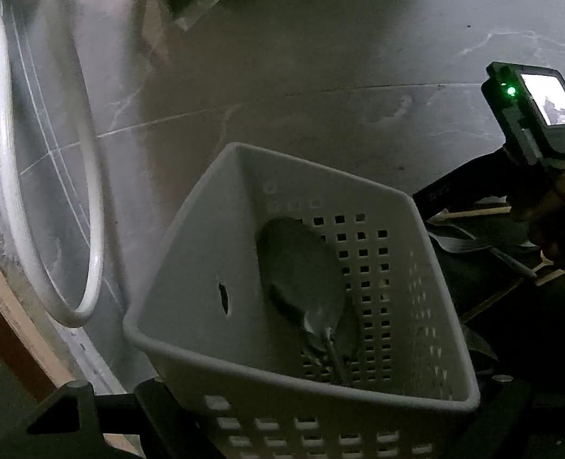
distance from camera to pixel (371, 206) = 17 cm
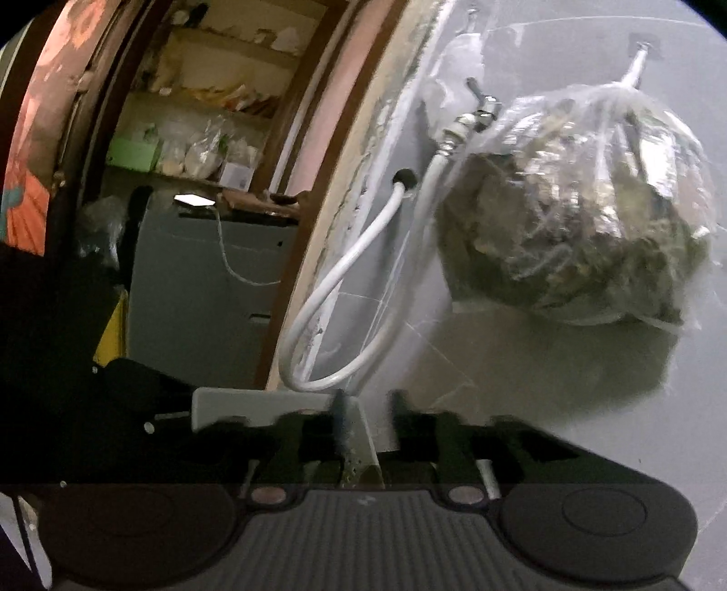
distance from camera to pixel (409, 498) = 5 cm
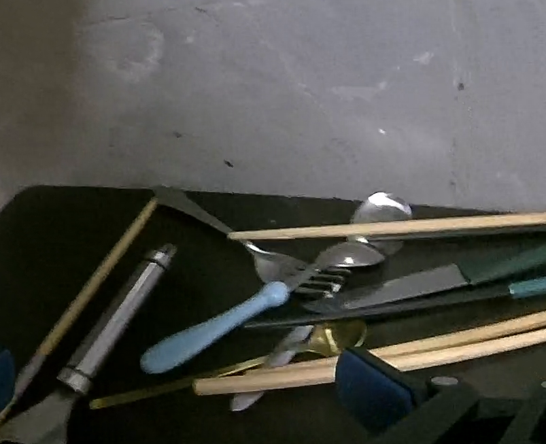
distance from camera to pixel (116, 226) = 36 cm
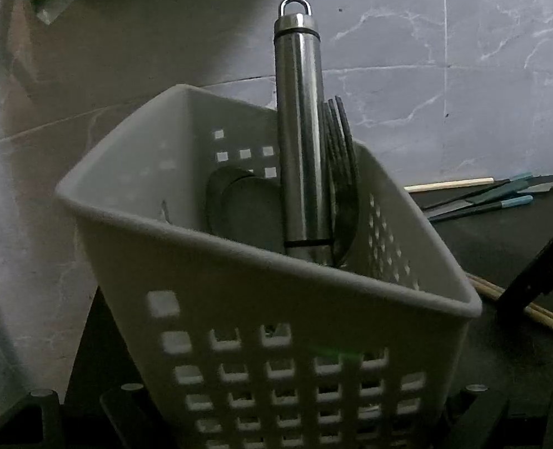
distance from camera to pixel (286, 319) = 8 cm
